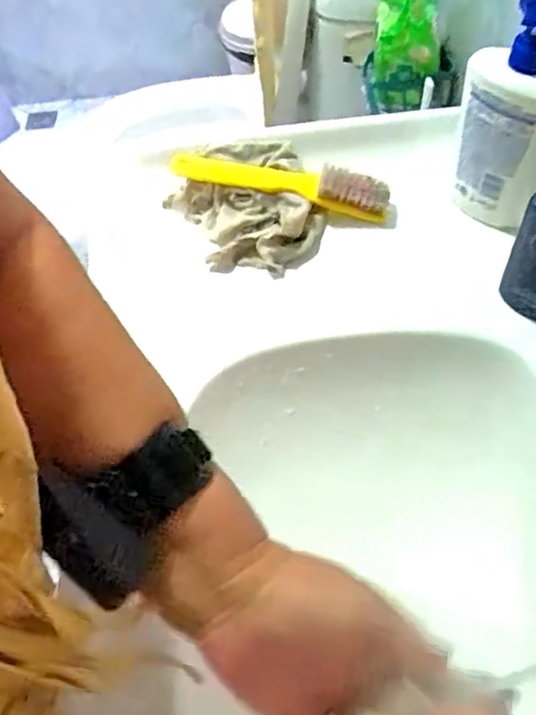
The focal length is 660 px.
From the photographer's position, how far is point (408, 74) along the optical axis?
3.064 ft

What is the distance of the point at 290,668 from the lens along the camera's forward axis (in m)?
0.353

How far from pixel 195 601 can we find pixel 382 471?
0.274 meters

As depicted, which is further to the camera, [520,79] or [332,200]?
[332,200]

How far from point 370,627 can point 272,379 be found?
0.862 feet

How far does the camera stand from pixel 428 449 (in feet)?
1.845

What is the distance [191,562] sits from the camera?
33.2 centimetres

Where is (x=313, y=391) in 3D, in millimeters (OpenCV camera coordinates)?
(39, 28, 567)

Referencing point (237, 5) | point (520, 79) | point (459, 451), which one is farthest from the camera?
point (237, 5)

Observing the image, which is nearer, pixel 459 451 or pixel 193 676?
pixel 193 676

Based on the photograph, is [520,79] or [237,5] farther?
[237,5]

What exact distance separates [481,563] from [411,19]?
711mm

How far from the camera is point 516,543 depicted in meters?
0.532

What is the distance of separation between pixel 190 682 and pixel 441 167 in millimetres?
525

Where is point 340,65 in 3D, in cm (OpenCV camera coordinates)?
(13.3, -53.1, 118.1)

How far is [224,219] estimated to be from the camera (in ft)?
2.019

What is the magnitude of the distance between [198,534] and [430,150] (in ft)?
1.573

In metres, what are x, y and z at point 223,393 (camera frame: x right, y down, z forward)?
(-0.038, 0.030, 0.560)

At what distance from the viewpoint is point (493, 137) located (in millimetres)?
539

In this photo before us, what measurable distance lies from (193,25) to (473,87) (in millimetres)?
1646

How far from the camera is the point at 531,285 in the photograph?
1.718ft

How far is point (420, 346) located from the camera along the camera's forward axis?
0.548 metres

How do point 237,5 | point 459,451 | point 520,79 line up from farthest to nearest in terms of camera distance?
point 237,5, point 459,451, point 520,79
